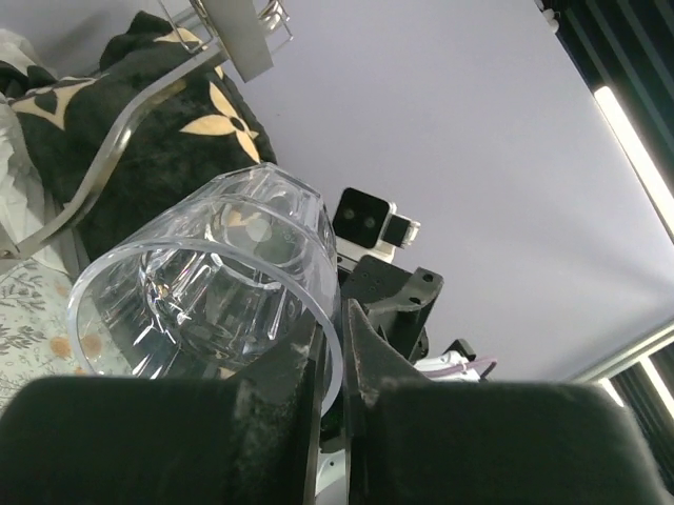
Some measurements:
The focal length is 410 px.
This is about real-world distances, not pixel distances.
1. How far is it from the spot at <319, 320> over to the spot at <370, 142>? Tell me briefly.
75.7 cm
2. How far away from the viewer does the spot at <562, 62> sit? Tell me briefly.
81.0 cm or so.
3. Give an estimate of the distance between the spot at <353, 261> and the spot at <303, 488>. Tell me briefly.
About 23.6 cm apart.
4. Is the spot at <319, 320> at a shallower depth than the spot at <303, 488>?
No
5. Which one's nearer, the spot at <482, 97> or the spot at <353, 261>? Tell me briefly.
the spot at <353, 261>
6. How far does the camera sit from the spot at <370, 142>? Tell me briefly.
The spot at <370, 142> sits about 83.1 cm away.
